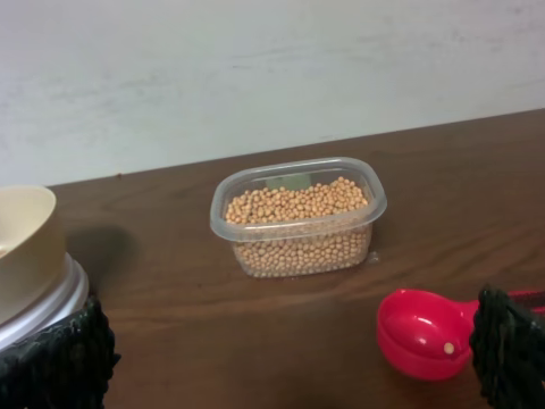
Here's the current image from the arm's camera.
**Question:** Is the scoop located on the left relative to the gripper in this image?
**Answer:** No

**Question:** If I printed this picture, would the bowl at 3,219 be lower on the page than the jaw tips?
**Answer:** No

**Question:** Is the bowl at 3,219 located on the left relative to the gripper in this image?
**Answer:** Yes

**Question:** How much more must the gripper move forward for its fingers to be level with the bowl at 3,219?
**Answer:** Approximately 25.7 centimeters

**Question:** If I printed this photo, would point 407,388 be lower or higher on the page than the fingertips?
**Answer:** Lower

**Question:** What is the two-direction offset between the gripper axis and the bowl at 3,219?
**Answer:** Left: 28.7 centimeters / down: 9.9 centimeters

